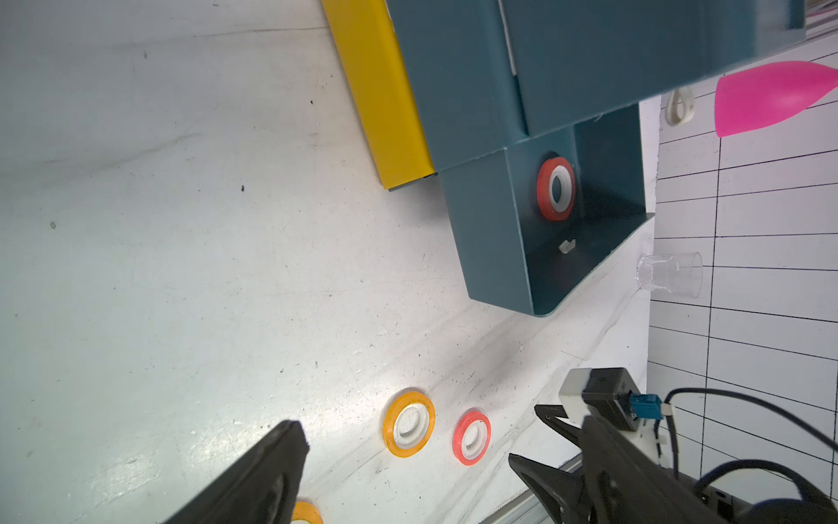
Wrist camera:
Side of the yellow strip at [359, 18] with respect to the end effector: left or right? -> left
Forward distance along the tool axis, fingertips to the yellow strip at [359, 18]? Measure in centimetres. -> 17.5 cm
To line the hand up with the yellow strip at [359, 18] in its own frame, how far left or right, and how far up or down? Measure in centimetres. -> left: 4.6 cm / up: 13.4 cm
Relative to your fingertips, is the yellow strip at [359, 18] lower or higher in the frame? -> higher
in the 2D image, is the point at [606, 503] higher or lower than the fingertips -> lower
